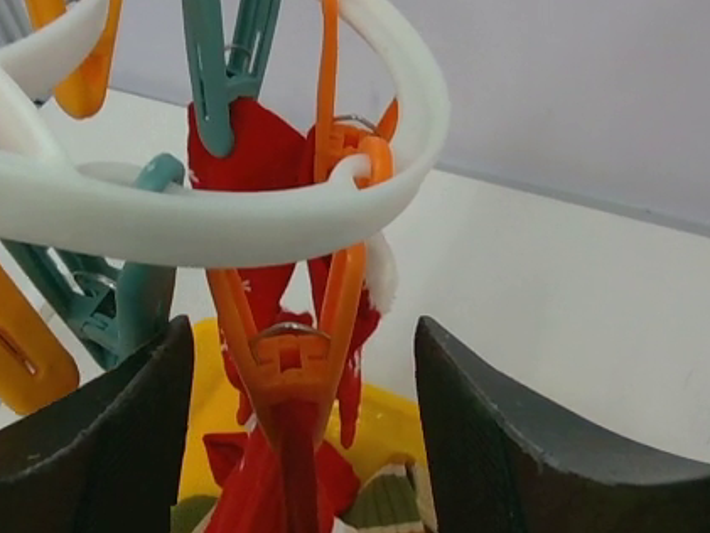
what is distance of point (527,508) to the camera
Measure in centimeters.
7.3 centimeters
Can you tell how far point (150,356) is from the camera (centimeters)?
11.5 centimeters
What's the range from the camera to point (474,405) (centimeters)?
9.6 centimeters
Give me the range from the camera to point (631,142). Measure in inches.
25.1 inches
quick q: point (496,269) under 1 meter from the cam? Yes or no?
yes
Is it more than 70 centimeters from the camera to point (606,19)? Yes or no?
no
